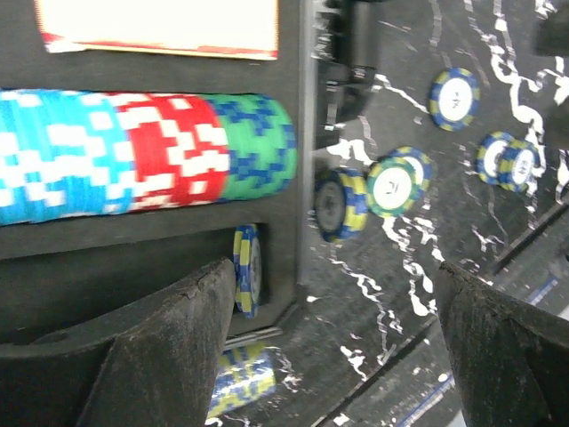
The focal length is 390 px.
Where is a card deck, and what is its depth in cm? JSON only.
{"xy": [156, 25], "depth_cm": 11.3}
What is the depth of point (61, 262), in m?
0.147
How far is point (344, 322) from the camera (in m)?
0.269
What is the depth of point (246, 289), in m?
0.164
